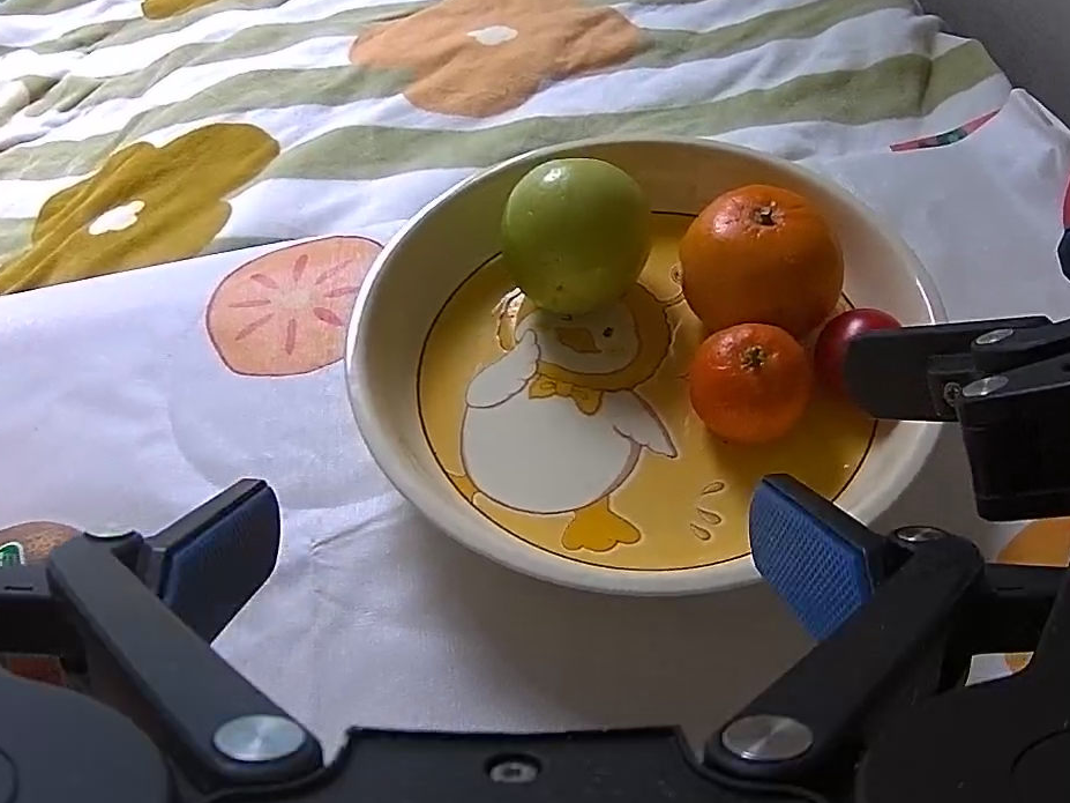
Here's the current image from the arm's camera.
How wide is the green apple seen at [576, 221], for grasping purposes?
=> Looks like 51 mm.
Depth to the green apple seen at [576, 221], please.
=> I'd estimate 287 mm.
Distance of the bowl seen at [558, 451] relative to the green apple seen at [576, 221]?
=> It's about 76 mm.
